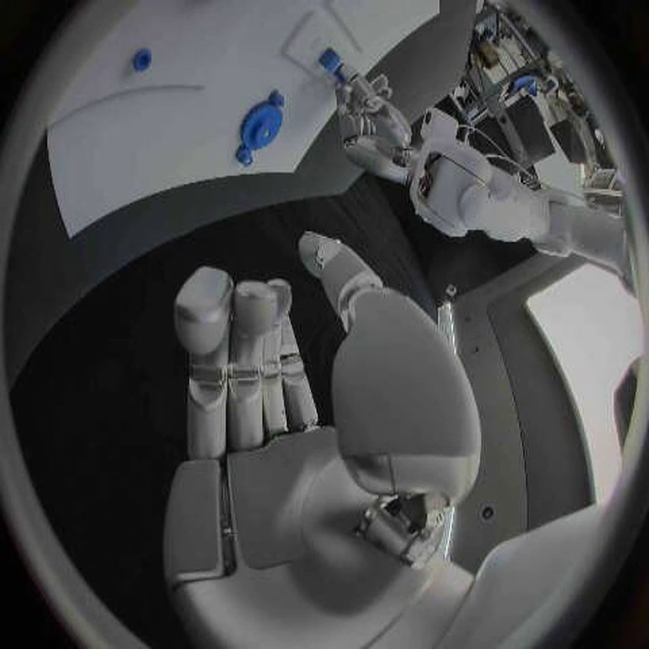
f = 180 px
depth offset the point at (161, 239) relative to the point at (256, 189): -10.4 cm
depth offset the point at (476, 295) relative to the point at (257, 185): 207.6 cm
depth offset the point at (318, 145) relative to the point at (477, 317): -186.7 cm
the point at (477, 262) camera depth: 225.4 cm
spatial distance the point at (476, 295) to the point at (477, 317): 40.9 cm
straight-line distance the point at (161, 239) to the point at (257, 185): 19.2 cm
